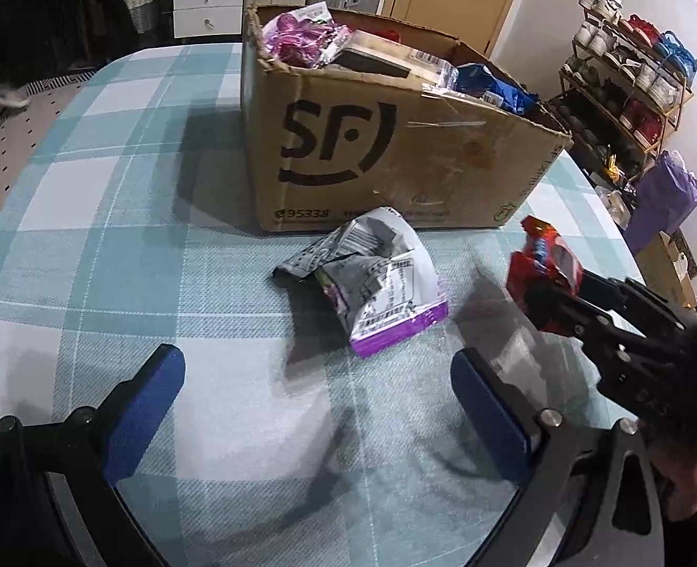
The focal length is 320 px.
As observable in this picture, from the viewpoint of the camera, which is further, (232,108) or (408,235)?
(232,108)

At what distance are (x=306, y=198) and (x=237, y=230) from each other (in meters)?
0.060

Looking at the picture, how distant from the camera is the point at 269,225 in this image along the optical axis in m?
0.203

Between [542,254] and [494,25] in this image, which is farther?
[494,25]

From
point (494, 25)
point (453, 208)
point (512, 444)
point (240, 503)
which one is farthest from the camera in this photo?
point (494, 25)

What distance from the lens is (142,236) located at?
0.191 meters

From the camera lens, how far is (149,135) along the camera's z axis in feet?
0.790

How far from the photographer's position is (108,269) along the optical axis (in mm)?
172

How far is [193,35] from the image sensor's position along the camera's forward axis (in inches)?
49.42

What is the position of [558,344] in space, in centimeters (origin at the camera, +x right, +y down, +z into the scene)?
(18.3, 5.6, 23.0)

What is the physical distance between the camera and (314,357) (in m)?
0.182

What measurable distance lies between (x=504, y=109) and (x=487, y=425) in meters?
0.219

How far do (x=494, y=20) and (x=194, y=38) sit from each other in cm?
230.9

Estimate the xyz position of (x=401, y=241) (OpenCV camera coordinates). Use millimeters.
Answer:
(27, -21, 162)

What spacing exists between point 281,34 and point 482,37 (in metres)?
2.812

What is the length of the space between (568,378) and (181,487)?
0.288 meters

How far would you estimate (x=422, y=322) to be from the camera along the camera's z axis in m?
0.168

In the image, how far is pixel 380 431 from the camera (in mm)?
169

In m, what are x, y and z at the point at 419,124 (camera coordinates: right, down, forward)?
(0.040, -0.084, 0.154)

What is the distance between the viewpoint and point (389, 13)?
1.647 metres

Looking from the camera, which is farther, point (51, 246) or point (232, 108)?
point (232, 108)

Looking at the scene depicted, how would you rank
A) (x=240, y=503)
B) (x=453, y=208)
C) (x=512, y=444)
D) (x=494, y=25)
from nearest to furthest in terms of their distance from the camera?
(x=512, y=444) → (x=240, y=503) → (x=453, y=208) → (x=494, y=25)

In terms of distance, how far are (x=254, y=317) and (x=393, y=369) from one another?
9.0 centimetres
